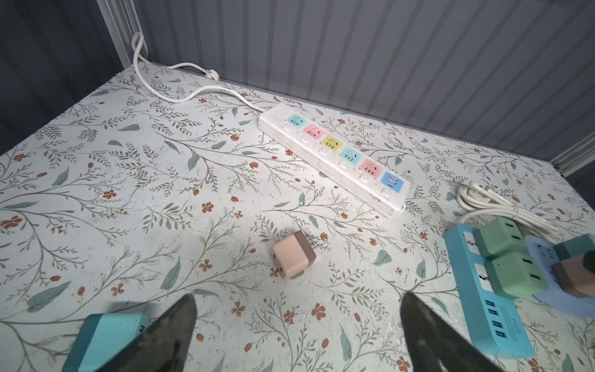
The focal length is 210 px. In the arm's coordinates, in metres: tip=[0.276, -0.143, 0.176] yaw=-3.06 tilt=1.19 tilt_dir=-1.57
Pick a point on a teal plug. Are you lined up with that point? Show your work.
Teal plug: pixel (106, 338)
Where the gripper would land if lowered vertically: (265, 349)
Offset right in the image ≈ -0.138 m
Offset up in the image ≈ 0.003 m
Image right, in the arm's axes = (cos(yaw), sin(yaw)) = (cos(-3.06), sin(-3.06)) = (-0.997, -0.082)
Image up, in the arm's axes = (-sin(yaw), cos(yaw)) = (0.082, -0.997)
Move = offset right × image right + offset up × image up = -0.138 × (-0.997, -0.082) + 0.003 × (0.082, -0.997) = (0.138, 0.008) m
New position = tip + move = (0.276, -0.143) + (0.138, 0.008) = (0.414, -0.135) m
Distance to move = √(0.138² + 0.008²) = 0.138 m
Lined up (within 0.02 m)? 0.138 ≥ 0.02, so no
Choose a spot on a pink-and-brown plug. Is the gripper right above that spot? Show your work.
Pink-and-brown plug: pixel (293, 254)
Where the gripper would land if lowered vertically: (265, 349)
Offset right in the image ≈ 0.023 m
Offset up in the image ≈ 0.085 m
Image right, in the arm's axes = (cos(yaw), sin(yaw)) = (cos(-3.06), sin(-3.06)) = (-0.997, -0.082)
Image up, in the arm's axes = (-sin(yaw), cos(yaw)) = (0.082, -0.997)
Move = offset right × image right + offset up × image up = 0.023 × (-0.997, -0.082) + 0.085 × (0.082, -0.997) = (-0.016, -0.087) m
New position = tip + move = (0.276, -0.143) + (-0.016, -0.087) = (0.260, -0.230) m
Distance to move = √((-0.016)² + (-0.087)²) = 0.088 m
Lined up (within 0.02 m)? 0.088 ≥ 0.02, so no
